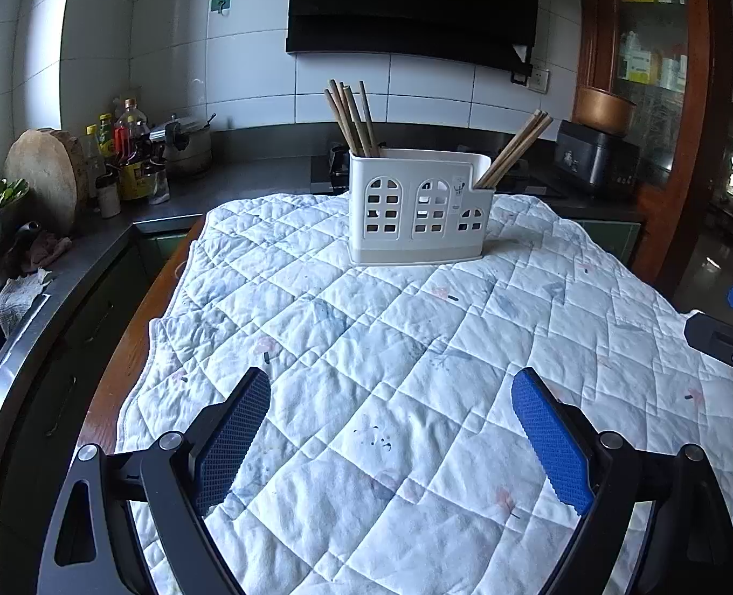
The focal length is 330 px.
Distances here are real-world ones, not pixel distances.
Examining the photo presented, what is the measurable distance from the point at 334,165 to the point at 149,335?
0.675m

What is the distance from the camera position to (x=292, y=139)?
40.73 inches

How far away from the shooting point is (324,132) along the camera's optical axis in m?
1.039

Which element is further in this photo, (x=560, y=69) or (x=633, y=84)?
(x=560, y=69)

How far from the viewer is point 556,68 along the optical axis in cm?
96.7

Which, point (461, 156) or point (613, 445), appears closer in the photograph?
point (613, 445)

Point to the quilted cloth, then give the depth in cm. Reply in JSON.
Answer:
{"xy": [398, 342], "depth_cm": 31.5}

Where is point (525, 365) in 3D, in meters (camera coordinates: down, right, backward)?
(0.068, 0.153, -0.292)

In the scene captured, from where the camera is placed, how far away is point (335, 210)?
1.929 ft

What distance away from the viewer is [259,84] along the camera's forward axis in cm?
92.3

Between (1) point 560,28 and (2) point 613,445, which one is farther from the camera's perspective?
(1) point 560,28

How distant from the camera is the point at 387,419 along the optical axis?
245mm

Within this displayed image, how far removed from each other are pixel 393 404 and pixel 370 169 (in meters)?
0.253

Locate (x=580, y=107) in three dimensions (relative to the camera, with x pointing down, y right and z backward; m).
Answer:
(-0.648, 0.725, -0.825)

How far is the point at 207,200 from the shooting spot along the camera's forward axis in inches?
28.03

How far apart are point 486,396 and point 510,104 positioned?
1253 mm

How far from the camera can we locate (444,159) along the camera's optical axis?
0.418 metres

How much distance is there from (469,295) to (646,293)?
0.314 m
